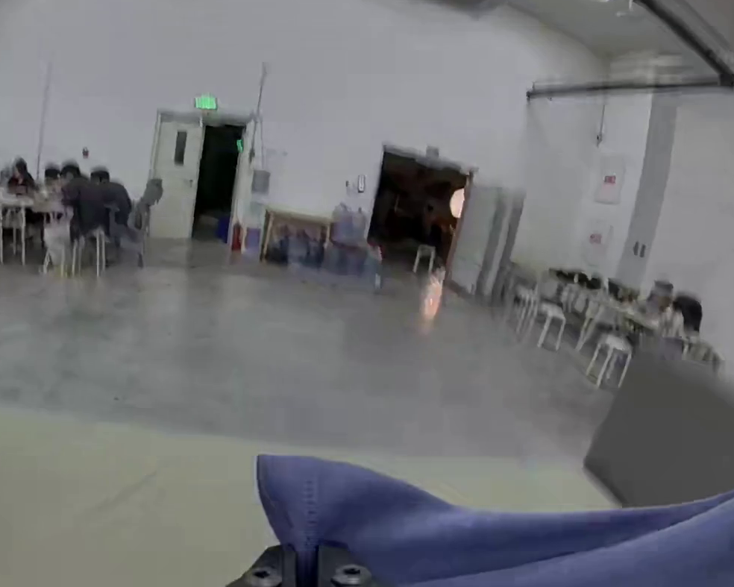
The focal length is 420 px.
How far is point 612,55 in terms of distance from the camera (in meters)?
6.76

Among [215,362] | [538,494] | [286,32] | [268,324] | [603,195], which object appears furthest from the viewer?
[603,195]

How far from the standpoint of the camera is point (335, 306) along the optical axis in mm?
4586

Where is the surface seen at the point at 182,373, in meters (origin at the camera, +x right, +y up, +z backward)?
(-1.123, -0.471, -2.386)

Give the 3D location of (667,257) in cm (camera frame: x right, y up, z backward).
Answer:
(529.4, 82.1, -640.6)

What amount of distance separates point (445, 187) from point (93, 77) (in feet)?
20.14

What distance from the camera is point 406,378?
10.338ft

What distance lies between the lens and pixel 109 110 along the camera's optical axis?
17.823 ft

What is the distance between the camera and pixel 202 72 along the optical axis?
567.7cm

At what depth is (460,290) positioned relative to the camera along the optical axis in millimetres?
6993

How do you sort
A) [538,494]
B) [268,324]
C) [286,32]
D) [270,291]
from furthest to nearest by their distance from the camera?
1. [286,32]
2. [270,291]
3. [268,324]
4. [538,494]

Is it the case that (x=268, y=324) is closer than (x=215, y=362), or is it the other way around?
(x=215, y=362)

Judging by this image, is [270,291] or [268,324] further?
[270,291]

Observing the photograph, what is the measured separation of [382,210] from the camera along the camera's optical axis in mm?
7445

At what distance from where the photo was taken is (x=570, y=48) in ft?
22.48

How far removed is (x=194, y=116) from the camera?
230.18 inches

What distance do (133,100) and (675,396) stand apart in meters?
7.09

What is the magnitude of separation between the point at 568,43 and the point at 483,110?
250.3 cm

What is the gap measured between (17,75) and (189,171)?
355.3 centimetres

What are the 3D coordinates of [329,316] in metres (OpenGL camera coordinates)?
(-0.369, -0.226, -4.171)

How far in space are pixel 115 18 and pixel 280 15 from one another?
8.466 feet

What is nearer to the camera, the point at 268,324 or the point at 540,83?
the point at 268,324

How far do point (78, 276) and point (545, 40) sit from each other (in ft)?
27.30
